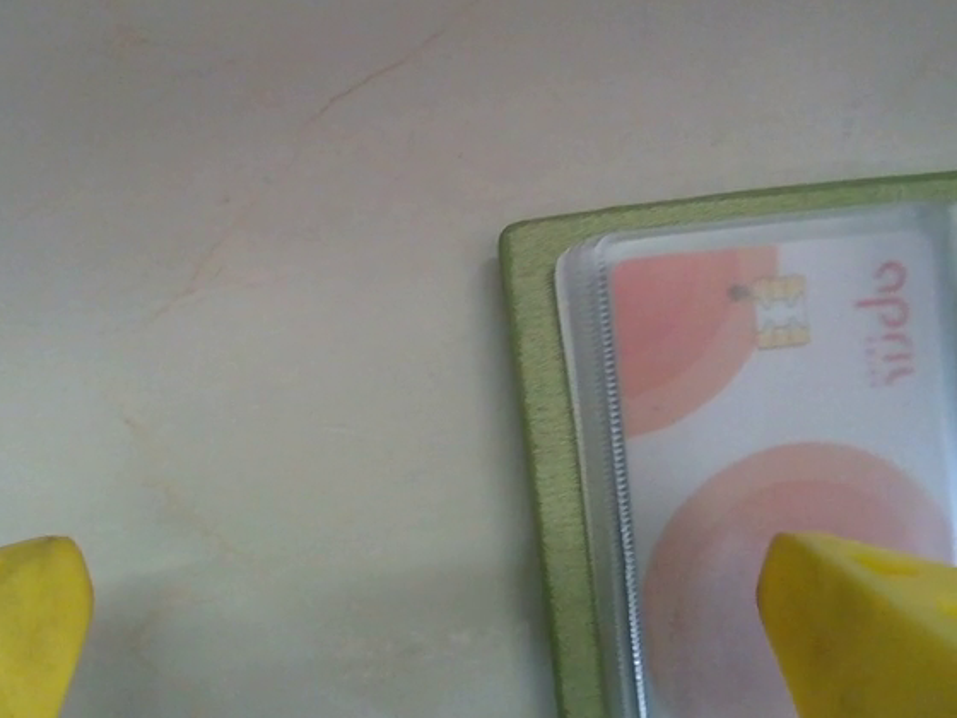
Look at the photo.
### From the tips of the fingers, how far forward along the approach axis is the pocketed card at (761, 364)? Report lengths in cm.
2.6 cm

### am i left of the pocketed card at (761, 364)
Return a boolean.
true

